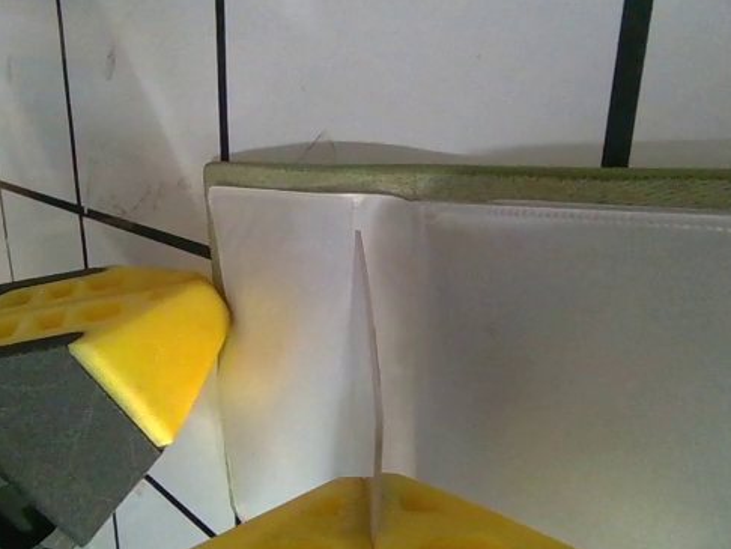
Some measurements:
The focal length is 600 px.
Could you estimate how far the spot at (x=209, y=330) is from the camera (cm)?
About 15.1 centimetres
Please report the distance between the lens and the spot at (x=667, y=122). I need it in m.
About 0.080 metres
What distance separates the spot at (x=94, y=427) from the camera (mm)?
About 133 millimetres
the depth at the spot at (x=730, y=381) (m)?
About 0.073 metres
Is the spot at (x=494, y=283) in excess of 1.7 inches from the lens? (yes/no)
Yes
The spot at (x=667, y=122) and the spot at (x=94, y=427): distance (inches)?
About 5.0 inches
